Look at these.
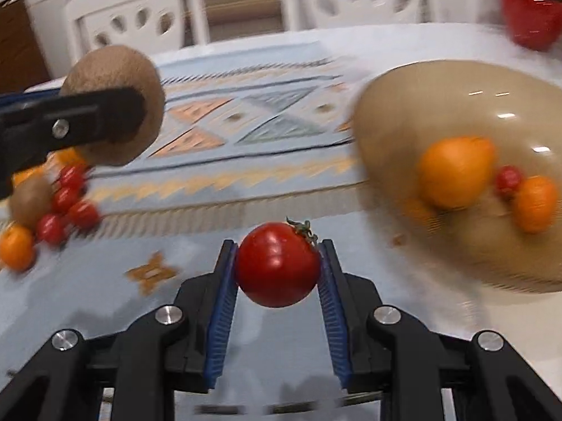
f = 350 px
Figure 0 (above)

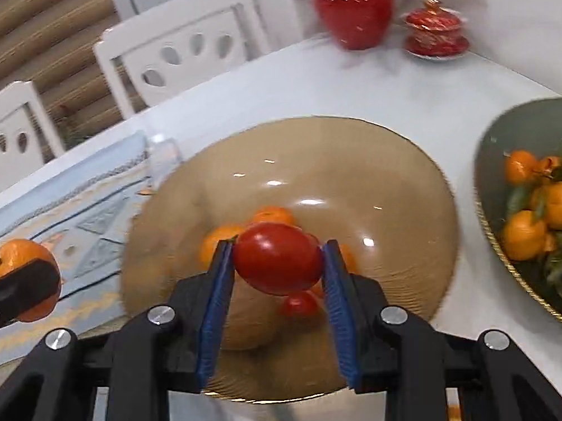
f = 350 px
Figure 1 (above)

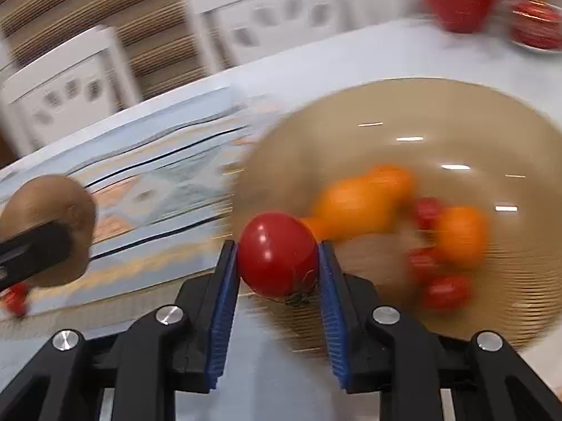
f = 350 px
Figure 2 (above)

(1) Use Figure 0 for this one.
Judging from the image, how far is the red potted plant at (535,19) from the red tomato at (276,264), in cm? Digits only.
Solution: 66.2
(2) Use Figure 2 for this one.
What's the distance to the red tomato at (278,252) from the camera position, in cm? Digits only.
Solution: 10.8
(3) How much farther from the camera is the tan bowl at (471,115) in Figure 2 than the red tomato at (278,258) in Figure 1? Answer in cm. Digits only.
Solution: 17.0
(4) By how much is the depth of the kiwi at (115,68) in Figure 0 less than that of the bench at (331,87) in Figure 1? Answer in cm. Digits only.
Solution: 41.2
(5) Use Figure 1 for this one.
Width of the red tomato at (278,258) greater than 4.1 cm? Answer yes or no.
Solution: no
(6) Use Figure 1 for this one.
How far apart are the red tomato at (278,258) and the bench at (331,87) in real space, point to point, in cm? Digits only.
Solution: 46.5
